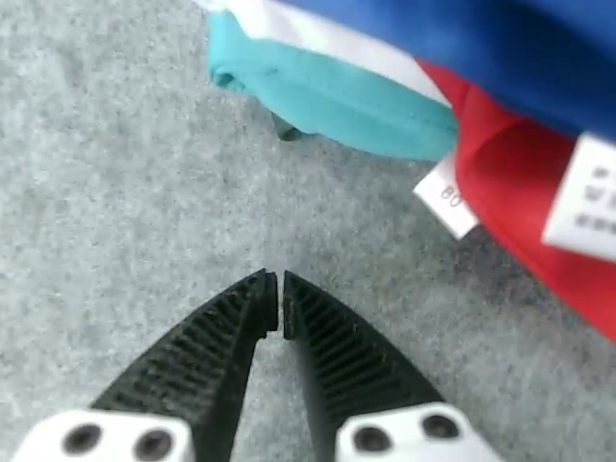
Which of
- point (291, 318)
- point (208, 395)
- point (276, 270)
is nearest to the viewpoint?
point (208, 395)

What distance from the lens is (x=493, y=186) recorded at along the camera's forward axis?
0.074 m

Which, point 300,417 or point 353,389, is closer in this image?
point 353,389

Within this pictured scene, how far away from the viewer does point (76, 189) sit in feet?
0.447

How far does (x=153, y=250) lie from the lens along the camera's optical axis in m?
0.135

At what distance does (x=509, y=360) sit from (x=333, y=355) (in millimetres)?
69

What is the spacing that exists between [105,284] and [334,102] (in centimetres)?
8.8

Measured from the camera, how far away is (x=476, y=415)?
13.3 centimetres

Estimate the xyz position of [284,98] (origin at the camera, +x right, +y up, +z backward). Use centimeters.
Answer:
(-0.5, 3.2, -11.0)

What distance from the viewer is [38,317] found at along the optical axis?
0.132m

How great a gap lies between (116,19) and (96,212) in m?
0.063

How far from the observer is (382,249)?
137 mm

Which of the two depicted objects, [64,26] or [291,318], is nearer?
[291,318]

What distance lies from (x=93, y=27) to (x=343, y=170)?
0.303ft

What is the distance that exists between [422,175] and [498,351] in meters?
0.059

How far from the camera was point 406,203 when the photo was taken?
0.138m

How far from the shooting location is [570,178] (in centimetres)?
5.9

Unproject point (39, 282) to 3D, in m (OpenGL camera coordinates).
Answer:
(-0.080, -0.017, -0.133)

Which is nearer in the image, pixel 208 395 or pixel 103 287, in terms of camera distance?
pixel 208 395

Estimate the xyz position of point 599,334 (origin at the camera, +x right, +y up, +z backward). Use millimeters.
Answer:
(93, -34, -137)

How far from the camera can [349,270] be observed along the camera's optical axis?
0.136 metres

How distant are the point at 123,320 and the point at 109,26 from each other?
93 mm

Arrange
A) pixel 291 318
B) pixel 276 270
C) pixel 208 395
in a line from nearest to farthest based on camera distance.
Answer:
pixel 208 395, pixel 291 318, pixel 276 270
